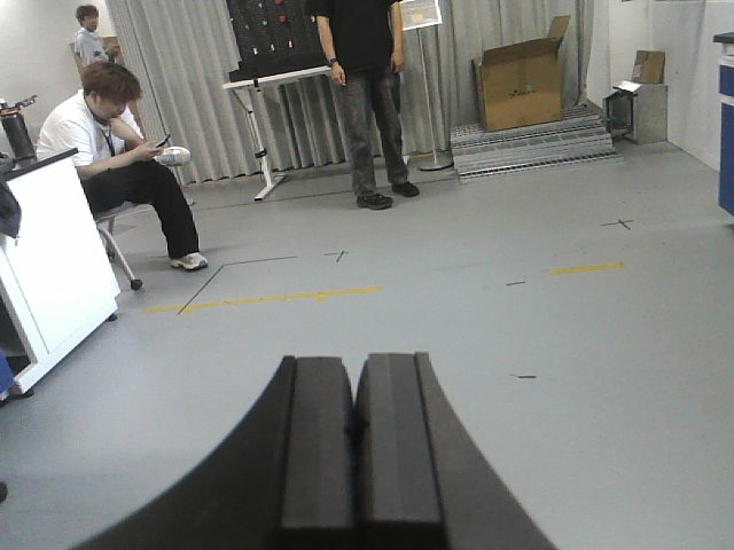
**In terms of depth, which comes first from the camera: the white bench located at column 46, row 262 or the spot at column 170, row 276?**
The white bench located at column 46, row 262 is in front.

